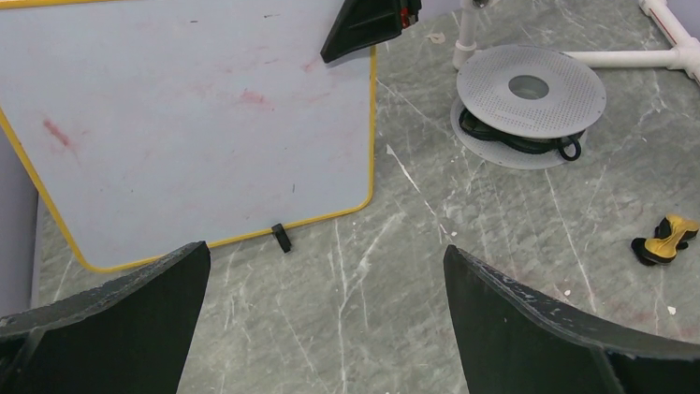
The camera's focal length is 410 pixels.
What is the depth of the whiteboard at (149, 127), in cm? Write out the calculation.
True size ≈ 35.4 cm
Endpoints: (10, 139), (373, 110)
Size in pixels = √((373 - 10)² + (139 - 110)²) = 364 px
Depth = focal length · true size / size in pixels = 410 · 35.4 / 364 = 39.9 cm
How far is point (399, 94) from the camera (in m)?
0.673
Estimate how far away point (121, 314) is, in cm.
9.0
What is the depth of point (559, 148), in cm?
55.4
